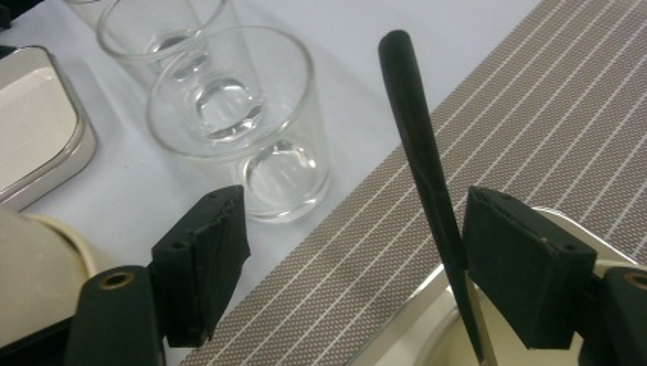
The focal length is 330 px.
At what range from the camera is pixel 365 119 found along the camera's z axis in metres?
0.222

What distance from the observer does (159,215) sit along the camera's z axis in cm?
21.5

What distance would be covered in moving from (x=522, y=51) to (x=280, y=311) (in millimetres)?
230

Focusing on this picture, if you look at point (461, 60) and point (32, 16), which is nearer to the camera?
point (461, 60)

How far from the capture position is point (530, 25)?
0.769 feet

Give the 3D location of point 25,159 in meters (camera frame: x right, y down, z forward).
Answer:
(-0.230, -0.018, 0.254)

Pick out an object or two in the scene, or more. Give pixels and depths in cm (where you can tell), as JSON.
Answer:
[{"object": "dish", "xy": [397, 324], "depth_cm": 16.3}, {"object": "black utensil handle", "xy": [415, 130]}]

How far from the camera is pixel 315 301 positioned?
0.575ft

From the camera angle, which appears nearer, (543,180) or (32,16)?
(543,180)

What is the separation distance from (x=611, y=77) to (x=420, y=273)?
0.175m

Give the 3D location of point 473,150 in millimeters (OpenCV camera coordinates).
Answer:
(90, -20, 199)

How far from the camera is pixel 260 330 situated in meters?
0.173

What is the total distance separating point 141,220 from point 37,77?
20.1cm

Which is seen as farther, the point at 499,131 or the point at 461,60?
the point at 461,60

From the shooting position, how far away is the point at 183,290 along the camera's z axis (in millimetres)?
68

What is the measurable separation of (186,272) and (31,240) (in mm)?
92

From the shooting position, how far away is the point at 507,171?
0.189m

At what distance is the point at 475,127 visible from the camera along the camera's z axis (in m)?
0.205
